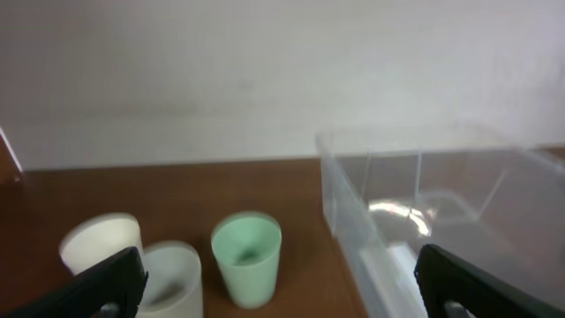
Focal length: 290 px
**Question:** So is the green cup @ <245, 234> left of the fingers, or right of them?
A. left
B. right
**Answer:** A

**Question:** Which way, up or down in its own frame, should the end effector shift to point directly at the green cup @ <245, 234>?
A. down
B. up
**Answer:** A

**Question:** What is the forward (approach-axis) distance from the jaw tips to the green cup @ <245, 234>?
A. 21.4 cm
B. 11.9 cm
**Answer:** A

